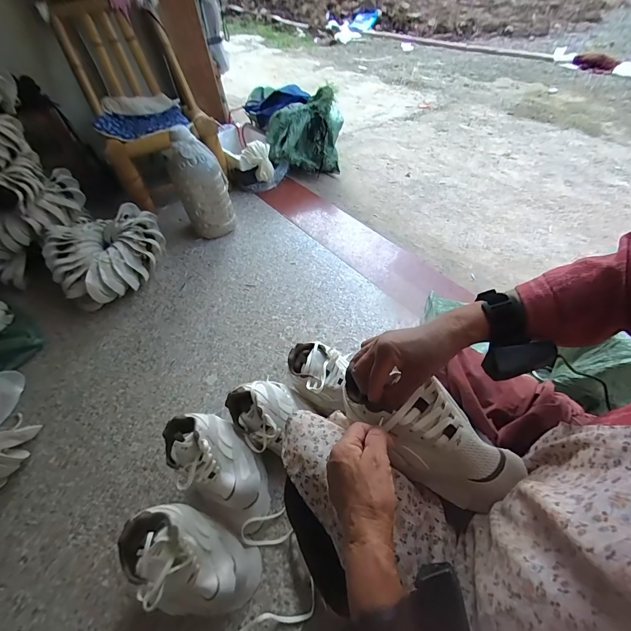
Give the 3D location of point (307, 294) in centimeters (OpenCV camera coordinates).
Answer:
(-2.7, -7.7, 117.5)

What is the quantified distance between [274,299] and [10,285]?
108.8cm

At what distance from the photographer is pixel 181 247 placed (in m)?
1.41

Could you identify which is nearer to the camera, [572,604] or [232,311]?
[572,604]

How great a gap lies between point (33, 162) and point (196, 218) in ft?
2.37

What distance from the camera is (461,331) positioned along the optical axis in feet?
1.17

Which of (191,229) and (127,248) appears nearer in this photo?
(127,248)

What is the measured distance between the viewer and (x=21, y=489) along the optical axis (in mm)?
831

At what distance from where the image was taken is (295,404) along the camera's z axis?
0.79 m

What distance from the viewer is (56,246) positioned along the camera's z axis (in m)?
1.26

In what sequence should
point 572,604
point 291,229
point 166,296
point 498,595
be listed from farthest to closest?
1. point 291,229
2. point 166,296
3. point 498,595
4. point 572,604

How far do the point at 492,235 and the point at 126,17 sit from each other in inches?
76.78

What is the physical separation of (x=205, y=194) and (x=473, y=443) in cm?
128.2

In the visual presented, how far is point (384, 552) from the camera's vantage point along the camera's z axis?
0.27 m

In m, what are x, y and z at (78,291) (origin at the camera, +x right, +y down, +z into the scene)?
(-0.851, -0.088, 1.179)

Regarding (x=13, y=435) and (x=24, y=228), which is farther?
(x=24, y=228)

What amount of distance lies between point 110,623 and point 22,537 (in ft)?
1.02

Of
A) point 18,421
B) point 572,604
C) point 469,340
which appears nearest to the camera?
point 572,604

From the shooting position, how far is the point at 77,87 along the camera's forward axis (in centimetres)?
151.4

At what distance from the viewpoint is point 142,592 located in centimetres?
55.5

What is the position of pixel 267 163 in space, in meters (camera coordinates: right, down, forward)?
(-0.233, -0.743, 1.606)

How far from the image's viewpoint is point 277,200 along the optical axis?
1.67 m

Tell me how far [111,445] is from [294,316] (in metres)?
0.63
